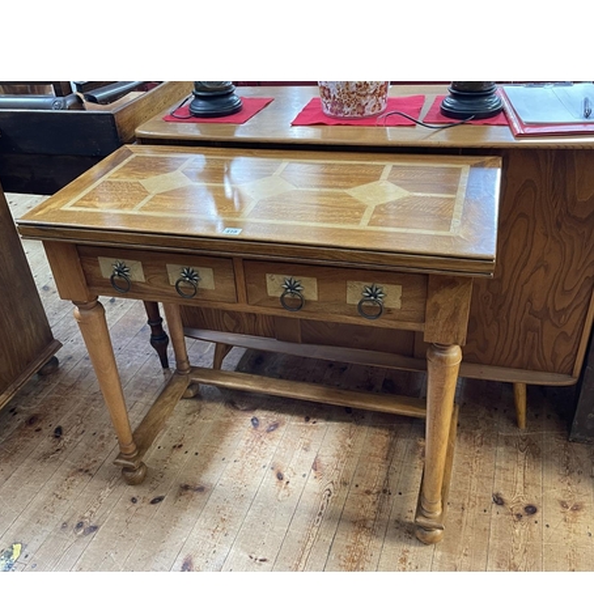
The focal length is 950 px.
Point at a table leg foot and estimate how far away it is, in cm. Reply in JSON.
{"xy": [520, 403], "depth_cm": 259.7}
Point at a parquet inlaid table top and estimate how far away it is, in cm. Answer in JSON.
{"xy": [281, 263], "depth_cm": 205.7}
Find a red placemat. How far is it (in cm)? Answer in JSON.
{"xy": [380, 119], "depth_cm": 240.7}
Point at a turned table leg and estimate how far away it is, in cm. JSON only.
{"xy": [438, 438], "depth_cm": 220.2}
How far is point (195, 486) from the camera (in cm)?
255.6
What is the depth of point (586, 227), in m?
2.255
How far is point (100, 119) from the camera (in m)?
2.495
